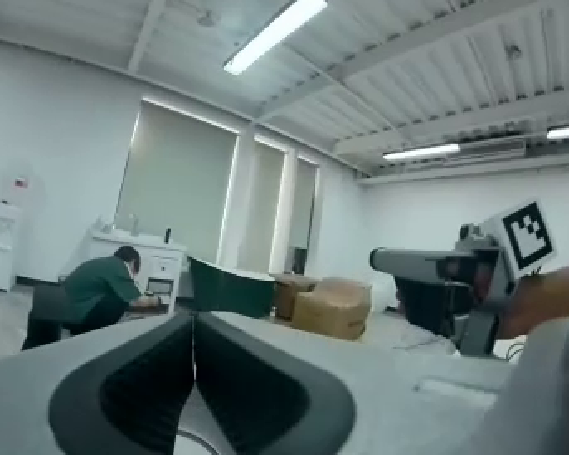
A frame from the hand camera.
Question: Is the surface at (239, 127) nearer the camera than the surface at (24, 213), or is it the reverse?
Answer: The surface at (24, 213)

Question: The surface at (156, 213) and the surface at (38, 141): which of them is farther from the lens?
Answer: The surface at (156, 213)

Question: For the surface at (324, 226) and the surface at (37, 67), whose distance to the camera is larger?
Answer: The surface at (324, 226)

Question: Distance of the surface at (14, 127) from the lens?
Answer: Approx. 150cm

